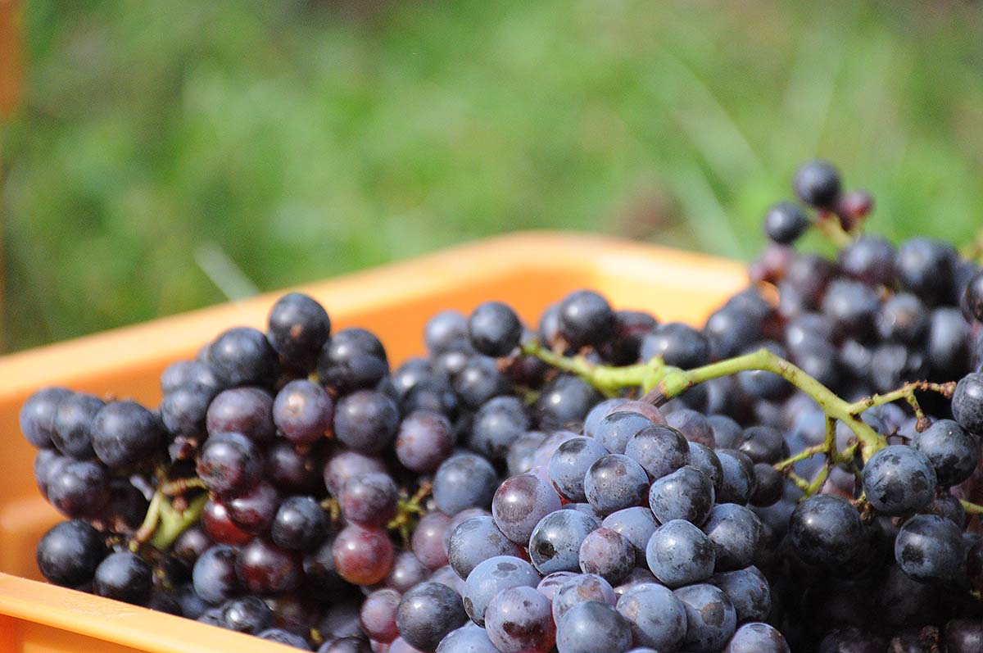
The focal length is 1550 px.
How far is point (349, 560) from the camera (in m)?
0.350
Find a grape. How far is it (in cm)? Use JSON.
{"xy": [495, 582], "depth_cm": 30.8}
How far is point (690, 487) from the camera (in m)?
0.306
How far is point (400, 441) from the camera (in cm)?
36.7
